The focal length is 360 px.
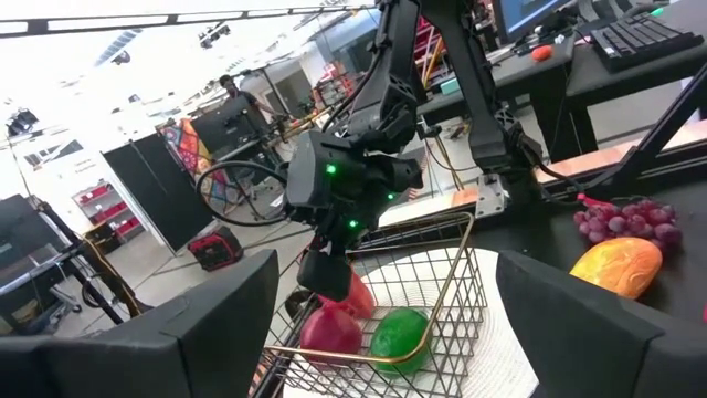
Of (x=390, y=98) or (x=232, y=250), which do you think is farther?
(x=232, y=250)

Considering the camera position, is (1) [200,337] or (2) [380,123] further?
(2) [380,123]

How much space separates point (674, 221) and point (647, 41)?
23.77 inches

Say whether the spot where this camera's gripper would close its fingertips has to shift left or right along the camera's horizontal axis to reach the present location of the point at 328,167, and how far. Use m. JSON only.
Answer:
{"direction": "left", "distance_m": 0.037}

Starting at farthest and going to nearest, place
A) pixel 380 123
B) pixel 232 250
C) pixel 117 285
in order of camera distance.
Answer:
pixel 232 250 > pixel 117 285 > pixel 380 123

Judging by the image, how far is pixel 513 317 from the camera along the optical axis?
0.317ft

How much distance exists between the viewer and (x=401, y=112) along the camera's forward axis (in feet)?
1.246

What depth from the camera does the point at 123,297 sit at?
3119mm

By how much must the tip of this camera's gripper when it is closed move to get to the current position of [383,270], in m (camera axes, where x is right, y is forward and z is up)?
(0.038, 0.522, -0.100)

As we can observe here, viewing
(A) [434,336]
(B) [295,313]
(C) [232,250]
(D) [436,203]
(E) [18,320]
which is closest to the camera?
(A) [434,336]

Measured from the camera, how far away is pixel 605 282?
1.155 ft

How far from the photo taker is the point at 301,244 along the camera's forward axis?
342.4 cm

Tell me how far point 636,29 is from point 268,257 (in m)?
1.189

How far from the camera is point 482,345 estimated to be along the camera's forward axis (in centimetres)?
40.5

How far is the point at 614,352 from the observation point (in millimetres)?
64

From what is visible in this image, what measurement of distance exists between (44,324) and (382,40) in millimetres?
3438

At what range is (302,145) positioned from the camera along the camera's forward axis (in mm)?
355

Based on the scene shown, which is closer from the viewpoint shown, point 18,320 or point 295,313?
point 295,313

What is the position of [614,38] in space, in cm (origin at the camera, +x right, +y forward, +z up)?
(66.9, 91.8, 42.6)

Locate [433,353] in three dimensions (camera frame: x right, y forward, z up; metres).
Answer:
(0.091, 0.422, -0.178)

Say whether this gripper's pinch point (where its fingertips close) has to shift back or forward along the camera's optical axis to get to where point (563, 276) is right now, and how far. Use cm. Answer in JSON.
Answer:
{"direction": "back", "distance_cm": 2.6}

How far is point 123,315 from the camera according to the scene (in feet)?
10.473

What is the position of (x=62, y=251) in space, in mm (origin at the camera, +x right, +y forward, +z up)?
(-2216, 2663, -369)

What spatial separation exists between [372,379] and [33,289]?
3160mm

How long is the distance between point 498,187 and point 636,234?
0.274 meters

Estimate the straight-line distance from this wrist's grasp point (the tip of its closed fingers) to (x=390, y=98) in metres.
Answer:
0.300

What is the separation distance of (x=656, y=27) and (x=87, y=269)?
370.4 centimetres
